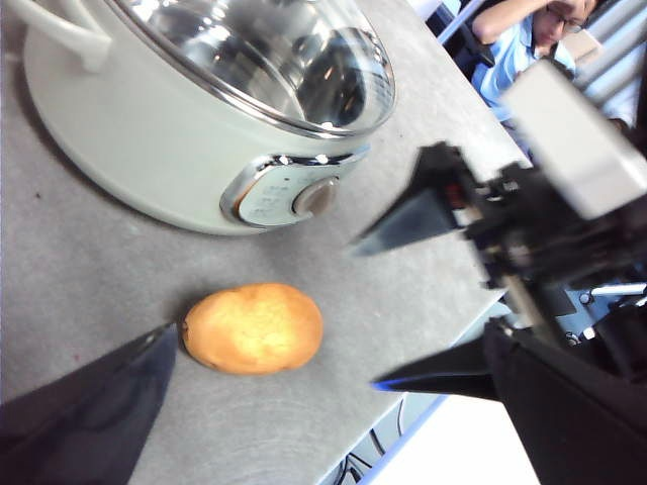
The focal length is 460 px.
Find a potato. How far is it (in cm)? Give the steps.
Position in the image: (254, 327)
Opposite edges: (248, 284), (254, 374)
Size in pixels = sqrt((254 - 248)**2 + (374 - 284)**2) = 90 px
Actual size ~ 5.8 cm
Distance = focal length * actual size / size in pixels = 460 * 5.8 / 90 = 29.6 cm
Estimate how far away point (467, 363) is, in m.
0.217
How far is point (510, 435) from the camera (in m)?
0.453
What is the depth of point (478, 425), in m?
0.433
